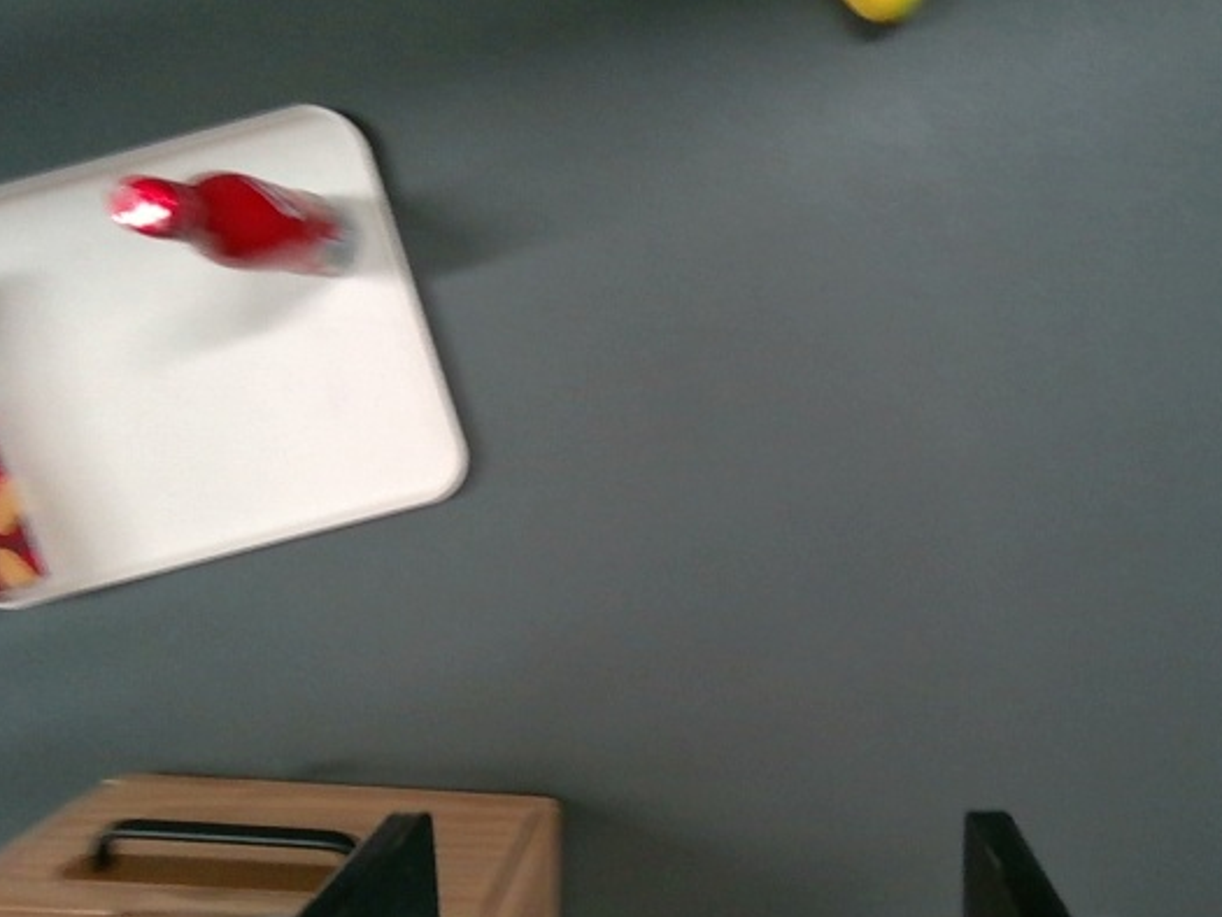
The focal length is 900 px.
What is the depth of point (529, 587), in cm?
64.1
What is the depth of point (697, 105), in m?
0.578
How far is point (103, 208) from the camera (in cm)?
57.7
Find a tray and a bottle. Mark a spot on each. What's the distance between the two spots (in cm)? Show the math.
Tray: pixel (194, 408), depth ≈ 60.5 cm
Bottle: pixel (247, 222), depth ≈ 46.5 cm
Difference in the image plane ≈ 14.0 cm
Depth difference = 60.5 - 46.5 = 14.0 cm
Distance = √(difference in the image plane² + depth difference²) = √(14.0² + 14.0²) = 19.8 cm
